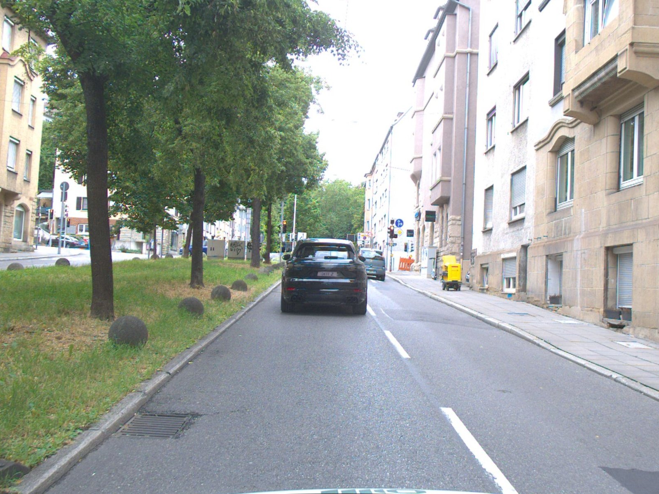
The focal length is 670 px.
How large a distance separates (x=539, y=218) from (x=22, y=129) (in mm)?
30275

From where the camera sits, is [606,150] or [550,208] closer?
[606,150]

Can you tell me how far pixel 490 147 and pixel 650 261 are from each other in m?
15.0

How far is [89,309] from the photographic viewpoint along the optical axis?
1081cm

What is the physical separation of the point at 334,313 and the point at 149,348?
737 centimetres

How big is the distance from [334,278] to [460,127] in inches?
899

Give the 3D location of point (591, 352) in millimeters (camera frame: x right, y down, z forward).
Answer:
(4557, 1751, 11534)

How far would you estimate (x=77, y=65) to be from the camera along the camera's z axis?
8724 millimetres

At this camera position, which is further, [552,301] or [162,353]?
[552,301]

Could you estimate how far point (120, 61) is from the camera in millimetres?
9001

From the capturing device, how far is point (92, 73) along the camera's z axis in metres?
10.1

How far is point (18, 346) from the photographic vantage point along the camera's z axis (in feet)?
23.2

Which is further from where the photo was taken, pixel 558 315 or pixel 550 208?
pixel 550 208

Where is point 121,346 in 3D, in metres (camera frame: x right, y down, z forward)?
(-2.45, 1.12, 7.90)

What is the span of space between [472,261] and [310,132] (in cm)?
1279

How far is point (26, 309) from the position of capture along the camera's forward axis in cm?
989

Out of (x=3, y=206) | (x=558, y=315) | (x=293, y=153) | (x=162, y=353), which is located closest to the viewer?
(x=162, y=353)

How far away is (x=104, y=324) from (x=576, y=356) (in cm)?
752

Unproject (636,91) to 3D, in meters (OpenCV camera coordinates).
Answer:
(6.76, -3.28, 14.56)

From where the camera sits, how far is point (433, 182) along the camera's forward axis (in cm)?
3868

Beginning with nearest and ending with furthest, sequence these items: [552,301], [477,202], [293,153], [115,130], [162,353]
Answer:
[162,353], [115,130], [552,301], [477,202], [293,153]

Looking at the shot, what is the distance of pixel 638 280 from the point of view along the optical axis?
13.9 m

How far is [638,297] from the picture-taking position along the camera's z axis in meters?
13.9
